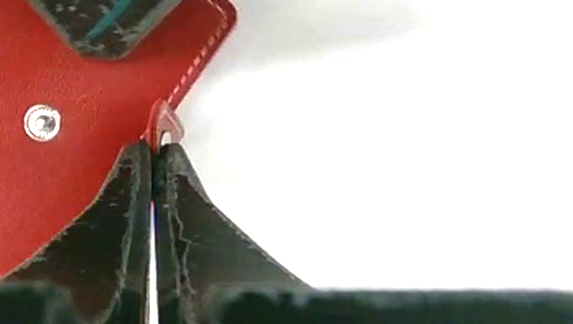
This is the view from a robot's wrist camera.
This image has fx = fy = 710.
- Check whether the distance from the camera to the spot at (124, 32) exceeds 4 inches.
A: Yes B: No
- A
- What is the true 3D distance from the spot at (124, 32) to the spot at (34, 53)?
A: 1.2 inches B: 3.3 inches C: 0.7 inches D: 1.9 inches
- A
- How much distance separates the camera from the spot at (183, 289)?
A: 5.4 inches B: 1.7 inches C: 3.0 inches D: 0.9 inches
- C
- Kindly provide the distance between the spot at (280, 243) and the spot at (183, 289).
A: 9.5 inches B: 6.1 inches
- B
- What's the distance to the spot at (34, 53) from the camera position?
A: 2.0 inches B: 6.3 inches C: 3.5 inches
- B
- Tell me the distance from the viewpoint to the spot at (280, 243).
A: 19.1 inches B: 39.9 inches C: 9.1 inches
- C
